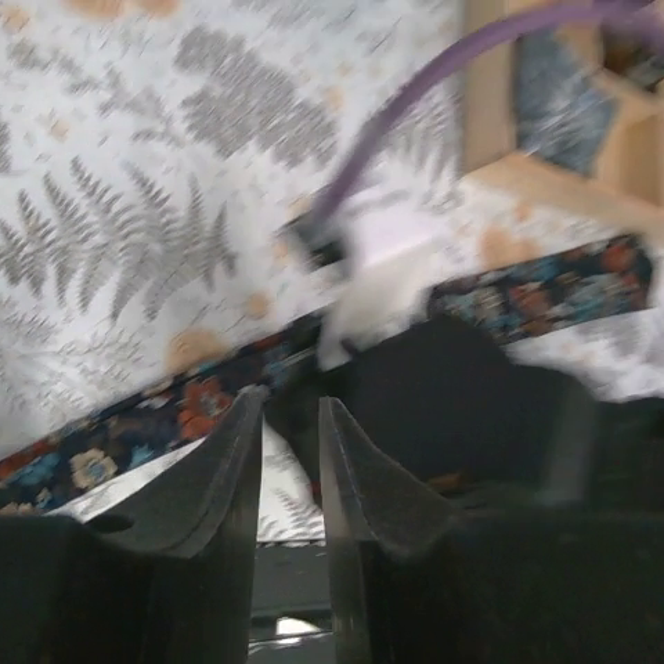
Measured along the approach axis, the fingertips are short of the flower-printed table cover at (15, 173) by 20.4 cm.
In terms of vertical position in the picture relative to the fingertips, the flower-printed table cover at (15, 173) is further up.
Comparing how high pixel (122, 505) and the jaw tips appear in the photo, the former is lower.
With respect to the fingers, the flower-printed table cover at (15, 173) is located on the left.
